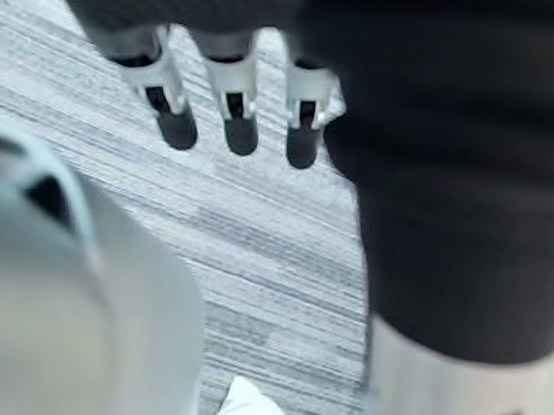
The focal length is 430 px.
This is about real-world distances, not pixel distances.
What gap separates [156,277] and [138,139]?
1.400 feet

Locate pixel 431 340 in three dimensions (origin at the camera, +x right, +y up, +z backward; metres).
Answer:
(0.027, -0.023, -0.072)

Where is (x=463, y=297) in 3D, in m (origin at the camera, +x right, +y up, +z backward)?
(0.029, -0.014, -0.066)

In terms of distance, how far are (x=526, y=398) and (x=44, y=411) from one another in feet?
0.320

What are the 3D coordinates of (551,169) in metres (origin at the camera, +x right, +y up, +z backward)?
(0.034, 0.005, -0.052)

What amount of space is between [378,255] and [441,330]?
0.054 ft

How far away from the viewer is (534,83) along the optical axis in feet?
0.159

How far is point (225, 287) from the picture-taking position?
1.744ft

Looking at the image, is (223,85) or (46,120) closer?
(223,85)

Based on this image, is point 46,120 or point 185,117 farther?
point 46,120

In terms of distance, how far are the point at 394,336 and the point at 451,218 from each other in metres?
0.028

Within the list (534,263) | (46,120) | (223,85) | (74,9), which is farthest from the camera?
(46,120)

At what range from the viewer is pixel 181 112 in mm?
163

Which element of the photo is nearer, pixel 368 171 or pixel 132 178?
pixel 368 171

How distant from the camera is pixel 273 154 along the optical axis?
588mm

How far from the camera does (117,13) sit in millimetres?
88

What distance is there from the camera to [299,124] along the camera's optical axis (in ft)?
0.537

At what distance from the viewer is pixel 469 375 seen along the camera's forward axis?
72mm

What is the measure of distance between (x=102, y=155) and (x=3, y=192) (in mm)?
421

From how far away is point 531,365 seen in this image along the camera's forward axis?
0.232ft

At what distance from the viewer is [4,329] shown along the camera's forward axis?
0.304 feet

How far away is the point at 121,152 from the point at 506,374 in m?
0.505

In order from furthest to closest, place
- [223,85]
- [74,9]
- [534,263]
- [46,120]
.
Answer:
1. [46,120]
2. [223,85]
3. [74,9]
4. [534,263]
